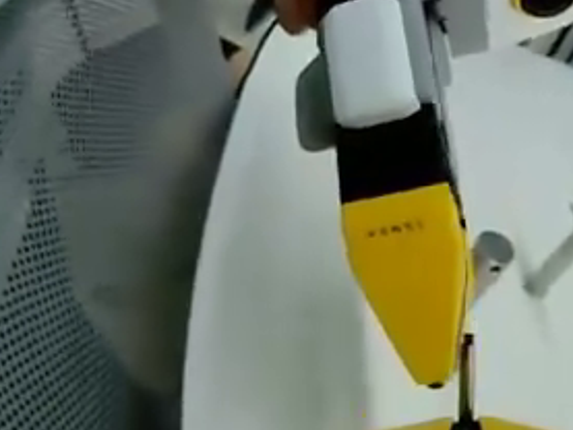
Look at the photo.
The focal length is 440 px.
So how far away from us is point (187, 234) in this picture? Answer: Somewhere near 25.4 centimetres.
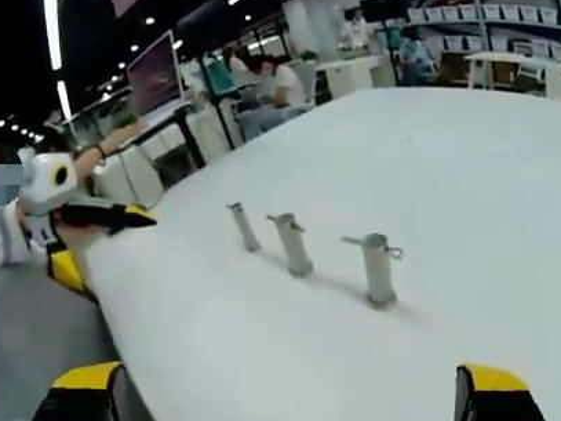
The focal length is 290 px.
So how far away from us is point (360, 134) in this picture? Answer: Somewhere near 62.1 centimetres.
